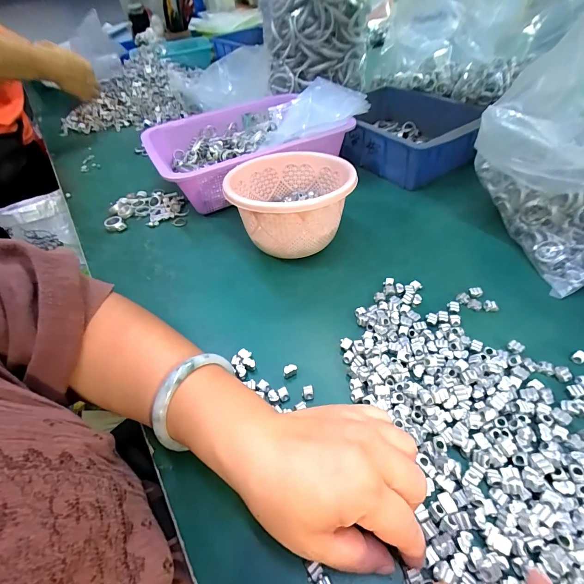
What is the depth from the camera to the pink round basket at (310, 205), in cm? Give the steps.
Edges: (222, 185), (356, 185)
Real size across the line of sight ≈ 16.6 cm
Apparent size = 356 - 222 = 134 px
Focal length ≈ 320 px
Depth = focal length × real size / apparent size = 320 × 16.6 / 134 = 39.6 cm
